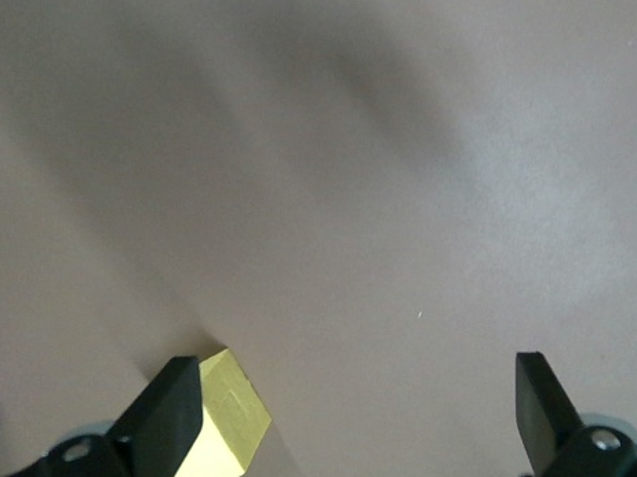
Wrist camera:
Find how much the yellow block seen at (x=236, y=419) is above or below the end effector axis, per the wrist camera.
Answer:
down by 5.2 in
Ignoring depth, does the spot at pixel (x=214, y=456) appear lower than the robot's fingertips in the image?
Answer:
yes
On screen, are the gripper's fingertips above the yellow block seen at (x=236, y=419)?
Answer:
yes
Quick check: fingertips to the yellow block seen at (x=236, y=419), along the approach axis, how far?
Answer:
7.1 in
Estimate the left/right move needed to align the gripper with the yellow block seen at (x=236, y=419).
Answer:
left by 3.7 in
